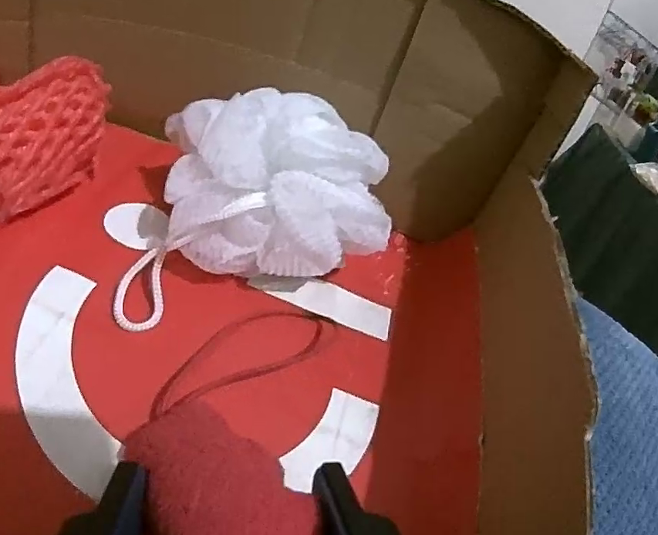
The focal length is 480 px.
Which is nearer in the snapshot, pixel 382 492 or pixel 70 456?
pixel 70 456

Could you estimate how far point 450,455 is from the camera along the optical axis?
145 mm

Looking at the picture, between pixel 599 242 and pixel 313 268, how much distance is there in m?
0.825

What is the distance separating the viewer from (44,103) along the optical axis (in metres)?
0.165

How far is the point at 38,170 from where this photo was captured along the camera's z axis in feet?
0.553

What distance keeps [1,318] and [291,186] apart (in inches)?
4.63

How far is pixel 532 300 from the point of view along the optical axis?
0.153 meters

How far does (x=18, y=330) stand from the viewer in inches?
5.41

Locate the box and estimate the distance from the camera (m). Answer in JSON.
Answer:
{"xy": [529, 360], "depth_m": 0.139}

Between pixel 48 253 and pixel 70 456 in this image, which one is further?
pixel 48 253

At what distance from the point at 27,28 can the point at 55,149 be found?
0.410 feet

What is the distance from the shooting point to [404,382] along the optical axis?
0.601 ft

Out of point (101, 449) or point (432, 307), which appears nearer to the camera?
point (101, 449)

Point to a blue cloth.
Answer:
(645, 500)

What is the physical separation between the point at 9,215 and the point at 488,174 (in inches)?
8.86

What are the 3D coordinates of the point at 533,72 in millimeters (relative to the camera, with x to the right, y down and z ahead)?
(99, -94, 196)

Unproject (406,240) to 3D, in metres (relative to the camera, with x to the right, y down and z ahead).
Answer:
(0.044, -0.016, 0.262)

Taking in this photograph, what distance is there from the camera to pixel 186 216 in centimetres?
17.3

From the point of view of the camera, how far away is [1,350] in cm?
12.9
